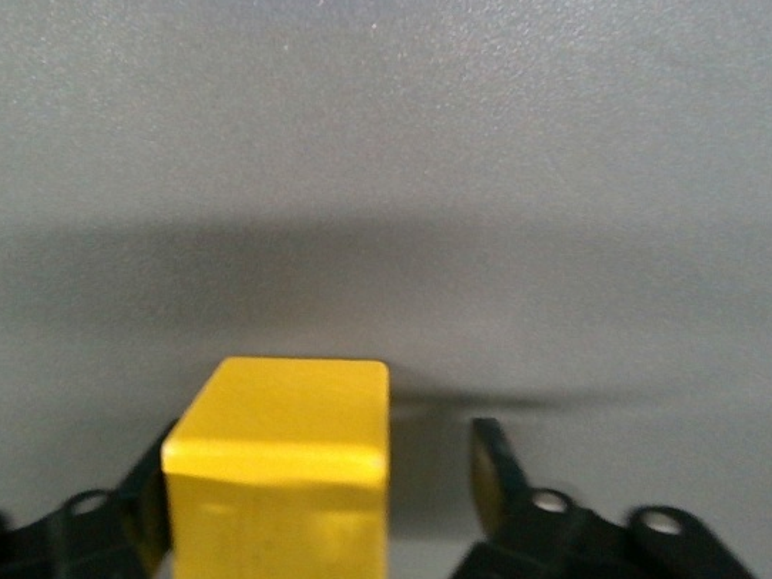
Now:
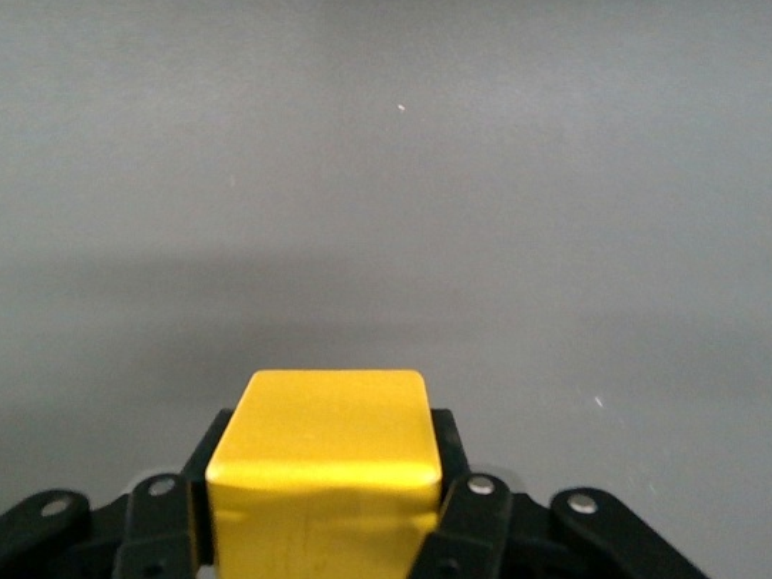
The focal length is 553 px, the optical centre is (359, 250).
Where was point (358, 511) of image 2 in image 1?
moved
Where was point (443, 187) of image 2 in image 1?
[434, 193]
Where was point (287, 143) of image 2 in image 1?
[53, 78]
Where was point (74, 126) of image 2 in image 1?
out of view
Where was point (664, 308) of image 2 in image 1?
out of view
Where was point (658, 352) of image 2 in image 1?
out of view
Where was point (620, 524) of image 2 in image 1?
on the gripper
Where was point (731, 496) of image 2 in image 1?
out of view
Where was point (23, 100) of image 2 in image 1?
out of view
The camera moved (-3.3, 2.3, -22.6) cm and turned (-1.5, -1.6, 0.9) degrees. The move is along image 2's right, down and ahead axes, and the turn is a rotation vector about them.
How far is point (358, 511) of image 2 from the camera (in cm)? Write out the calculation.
Same point in image 1: it moved, so can't triangulate
Depth ≈ 11.5 cm
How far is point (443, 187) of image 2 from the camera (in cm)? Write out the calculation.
Same point in image 1: (434, 193)
Lens distortion: small
Without the rotation = (434, 193) rotated by (1.5, 1.6, -0.9) degrees = (449, 177)
Shift in y = 177 - 187 = -10 px
Pixels from centre = 177 - 250 = -73 px
Depth = (focal length · move down - pixels from centre · move ahead) / shift = (553 · 2.3 - (-73) · (-22.6)) / (-10) = (1271.9 - 1649.8) / (-10) = -377.9 / (-10) = 37.8 cm
